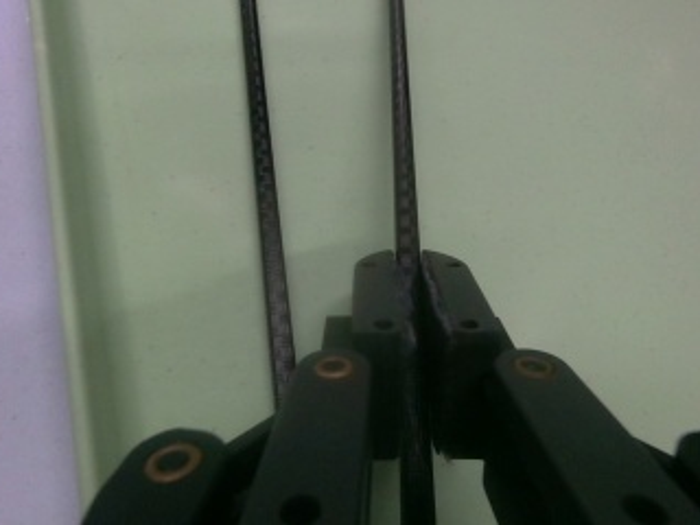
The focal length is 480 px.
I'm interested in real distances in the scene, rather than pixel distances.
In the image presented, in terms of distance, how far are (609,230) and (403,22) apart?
91mm

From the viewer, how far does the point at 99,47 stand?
122 millimetres

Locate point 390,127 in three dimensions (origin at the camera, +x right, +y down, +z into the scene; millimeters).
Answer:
(12, -39, 136)

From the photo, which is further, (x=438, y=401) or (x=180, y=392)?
(x=180, y=392)

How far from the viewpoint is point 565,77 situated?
0.162 meters

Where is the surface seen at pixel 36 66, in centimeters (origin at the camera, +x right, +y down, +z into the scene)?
(-7.9, -4.9, 12.0)

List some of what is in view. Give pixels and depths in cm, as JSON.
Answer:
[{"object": "tray", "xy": [609, 219], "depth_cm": 14.3}]

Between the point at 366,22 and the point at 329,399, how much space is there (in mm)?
126

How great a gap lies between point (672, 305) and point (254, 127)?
13.1 cm

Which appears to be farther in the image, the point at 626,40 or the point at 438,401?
the point at 626,40

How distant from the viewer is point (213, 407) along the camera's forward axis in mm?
99

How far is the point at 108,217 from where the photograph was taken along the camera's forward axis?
0.107 meters

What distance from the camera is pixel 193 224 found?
0.112 m

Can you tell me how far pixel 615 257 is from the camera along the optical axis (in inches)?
5.47

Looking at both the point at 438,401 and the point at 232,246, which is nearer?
the point at 438,401

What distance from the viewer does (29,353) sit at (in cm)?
9.7

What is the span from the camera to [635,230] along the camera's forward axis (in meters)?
0.145

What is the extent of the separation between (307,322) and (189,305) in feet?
0.086
